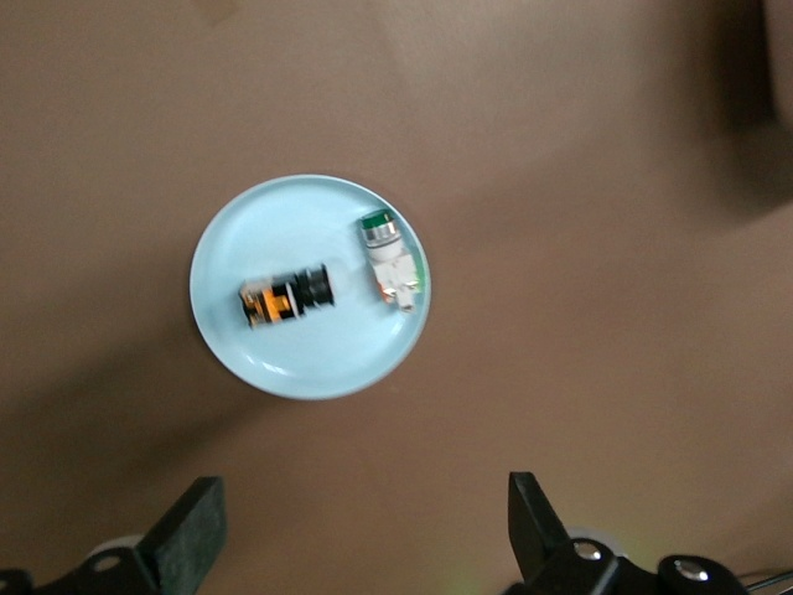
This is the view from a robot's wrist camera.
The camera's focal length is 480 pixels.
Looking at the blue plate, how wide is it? 19 cm
